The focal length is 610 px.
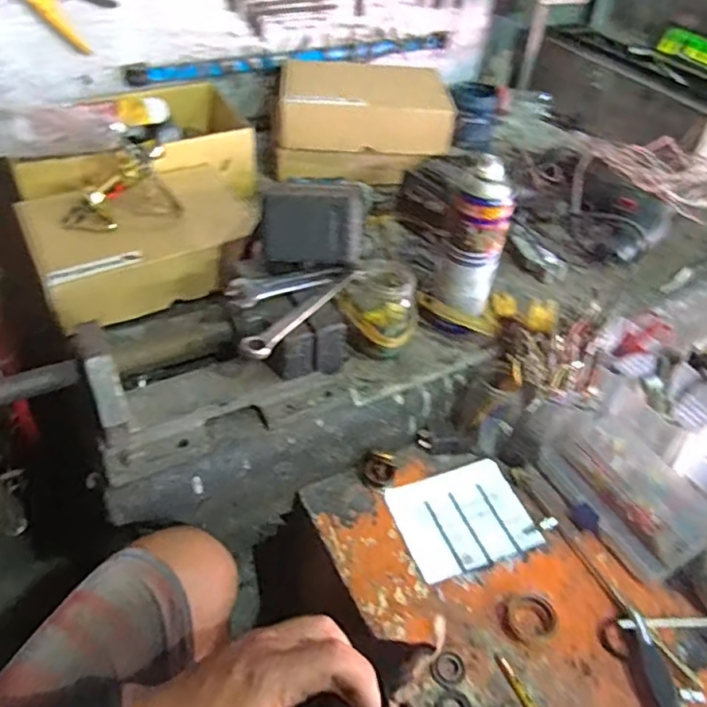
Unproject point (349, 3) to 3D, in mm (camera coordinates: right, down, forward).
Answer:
(-7, -632, 1048)

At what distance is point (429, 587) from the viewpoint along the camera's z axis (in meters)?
0.607

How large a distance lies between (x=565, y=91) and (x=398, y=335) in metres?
0.883

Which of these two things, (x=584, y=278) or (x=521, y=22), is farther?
(x=521, y=22)

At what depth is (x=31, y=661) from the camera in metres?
0.502

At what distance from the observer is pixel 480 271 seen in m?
0.705

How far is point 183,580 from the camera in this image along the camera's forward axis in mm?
540

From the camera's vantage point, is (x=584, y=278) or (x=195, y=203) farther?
(x=584, y=278)

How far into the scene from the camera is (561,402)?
2.149ft

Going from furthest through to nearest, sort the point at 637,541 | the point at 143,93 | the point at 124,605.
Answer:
the point at 143,93, the point at 637,541, the point at 124,605

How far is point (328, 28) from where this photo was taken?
1057 millimetres

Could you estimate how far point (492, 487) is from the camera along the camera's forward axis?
0.700 m

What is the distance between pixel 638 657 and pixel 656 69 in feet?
3.844

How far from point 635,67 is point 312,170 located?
2.567 ft

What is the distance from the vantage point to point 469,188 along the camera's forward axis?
64.6cm

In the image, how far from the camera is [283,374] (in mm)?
638

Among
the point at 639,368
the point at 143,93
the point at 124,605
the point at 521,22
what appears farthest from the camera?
the point at 521,22

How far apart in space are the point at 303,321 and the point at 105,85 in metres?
0.615

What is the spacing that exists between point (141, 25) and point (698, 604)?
1.058 metres

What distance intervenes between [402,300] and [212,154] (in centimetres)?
42.5

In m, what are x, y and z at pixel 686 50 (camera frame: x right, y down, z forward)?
(0.705, -0.644, 1.236)

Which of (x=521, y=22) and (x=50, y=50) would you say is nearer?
(x=50, y=50)

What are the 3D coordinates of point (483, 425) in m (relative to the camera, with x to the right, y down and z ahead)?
(0.150, 0.079, 0.704)
